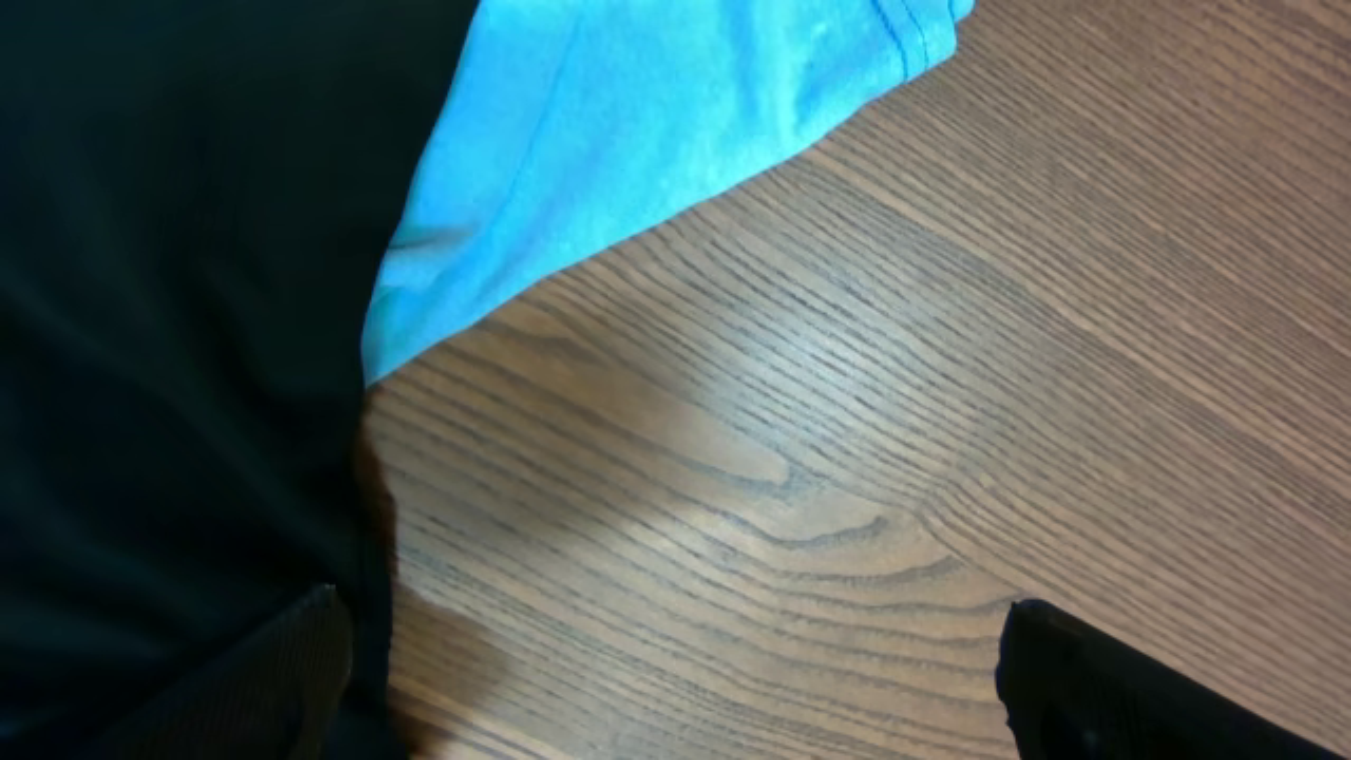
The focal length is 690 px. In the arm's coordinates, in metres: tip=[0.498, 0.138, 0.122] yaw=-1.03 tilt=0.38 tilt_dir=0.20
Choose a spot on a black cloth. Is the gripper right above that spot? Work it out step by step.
Black cloth: at (218, 119)
Where the gripper would land: (623, 447)
Offset right in the picture ≈ -0.110 m
Offset up in the picture ≈ 0.093 m
Picture right, in the arm's axes = (cos(yaw), sin(yaw)) = (cos(-1.03), sin(-1.03)) = (0.515, -0.857)
Picture up, in the arm's axes = (-sin(yaw), cos(yaw)) = (0.857, 0.515)
Move = offset right × picture right + offset up × picture up = -0.110 × (0.515, -0.857) + 0.093 × (0.857, 0.515) = (0.023, 0.142) m
Goal = tip + move = (0.498, 0.138) + (0.023, 0.142) = (0.521, 0.280) m
Distance to move = √(0.023² + 0.142²) = 0.144 m
Lined up (within 0.02 m)? 0.144 ≥ 0.02, so no
